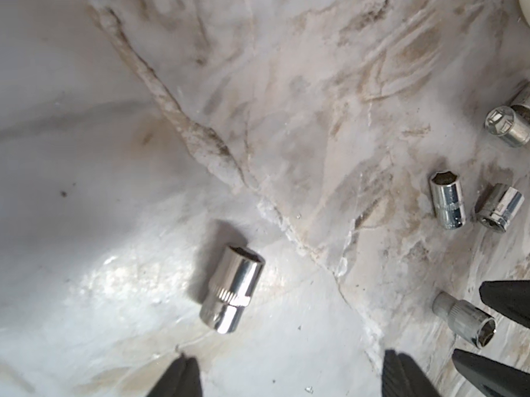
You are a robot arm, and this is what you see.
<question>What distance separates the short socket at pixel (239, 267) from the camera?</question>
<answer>About 13.3cm.</answer>
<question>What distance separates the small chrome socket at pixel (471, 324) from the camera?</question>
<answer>About 19.7cm.</answer>
